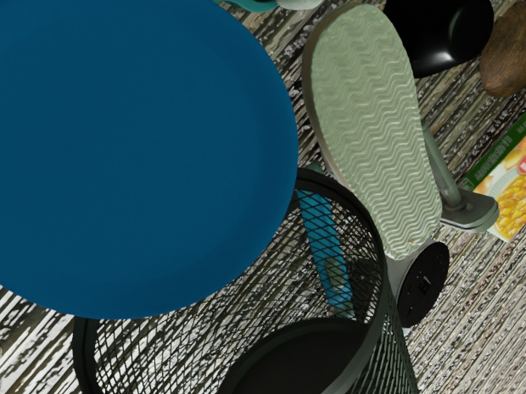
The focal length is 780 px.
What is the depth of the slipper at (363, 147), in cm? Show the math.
Edges: (341, 7), (398, 259)
Real size across the line of sight ~ 22.9 cm
Size in the image = sqrt((398 - 341)**2 + (259 - 7)**2) = 258 px
Distance = focal length * real size / size in the image = 780 * 22.9 / 258 = 69.2 cm
